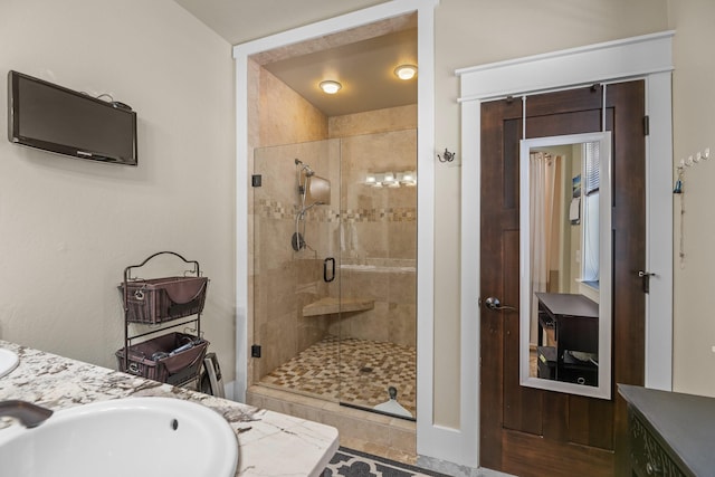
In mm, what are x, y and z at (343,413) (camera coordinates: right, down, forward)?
(-89, 1121, 2096)

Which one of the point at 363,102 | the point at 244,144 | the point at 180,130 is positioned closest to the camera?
the point at 180,130

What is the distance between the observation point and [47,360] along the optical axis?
1.06 m

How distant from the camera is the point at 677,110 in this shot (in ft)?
4.63

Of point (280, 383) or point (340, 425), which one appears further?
point (280, 383)

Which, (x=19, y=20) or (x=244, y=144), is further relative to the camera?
(x=244, y=144)

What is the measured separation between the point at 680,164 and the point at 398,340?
2076 millimetres

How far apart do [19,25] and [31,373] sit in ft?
4.62

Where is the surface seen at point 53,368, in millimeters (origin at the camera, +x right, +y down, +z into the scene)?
(-924, 393, 996)

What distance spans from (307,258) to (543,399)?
190cm

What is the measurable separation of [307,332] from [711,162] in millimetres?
2655

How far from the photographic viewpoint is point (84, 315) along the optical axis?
1.58 metres

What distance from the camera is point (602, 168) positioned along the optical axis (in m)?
1.55

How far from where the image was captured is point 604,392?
156 centimetres

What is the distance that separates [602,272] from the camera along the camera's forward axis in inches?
61.5

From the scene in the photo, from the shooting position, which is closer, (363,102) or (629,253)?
(629,253)

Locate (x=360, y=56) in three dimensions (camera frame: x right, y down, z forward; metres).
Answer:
(0.02, -1.43, 2.58)

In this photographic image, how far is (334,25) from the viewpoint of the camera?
2.10 meters

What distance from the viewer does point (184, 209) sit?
2094 millimetres

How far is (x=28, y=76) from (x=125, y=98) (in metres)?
0.45

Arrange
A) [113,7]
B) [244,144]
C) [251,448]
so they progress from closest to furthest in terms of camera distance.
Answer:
[251,448], [113,7], [244,144]

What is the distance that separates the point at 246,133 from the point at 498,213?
6.05ft

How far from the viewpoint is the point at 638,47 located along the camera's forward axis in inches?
58.1
